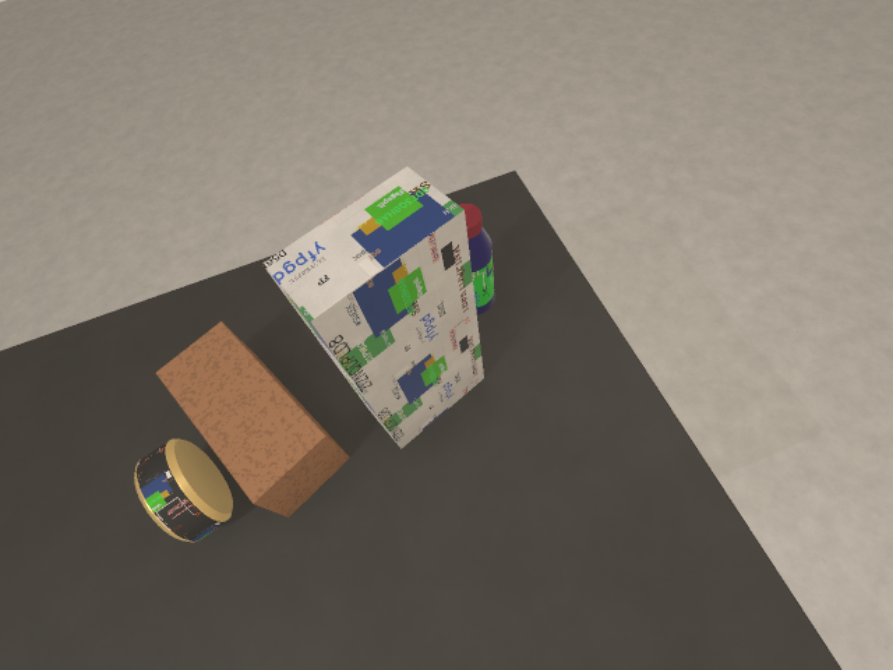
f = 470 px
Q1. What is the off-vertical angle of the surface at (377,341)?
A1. 0 degrees

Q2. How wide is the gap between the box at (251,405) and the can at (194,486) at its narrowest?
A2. 1.8 cm

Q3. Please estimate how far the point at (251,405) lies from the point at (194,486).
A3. 7.5 cm

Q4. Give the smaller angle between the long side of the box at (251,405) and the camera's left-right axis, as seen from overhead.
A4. 45 degrees

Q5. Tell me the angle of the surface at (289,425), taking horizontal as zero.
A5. 0 degrees

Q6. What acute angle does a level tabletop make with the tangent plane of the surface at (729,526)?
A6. 0 degrees

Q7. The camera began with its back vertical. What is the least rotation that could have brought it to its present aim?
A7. 60 degrees

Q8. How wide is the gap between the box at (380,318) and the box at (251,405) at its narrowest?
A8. 4.1 cm

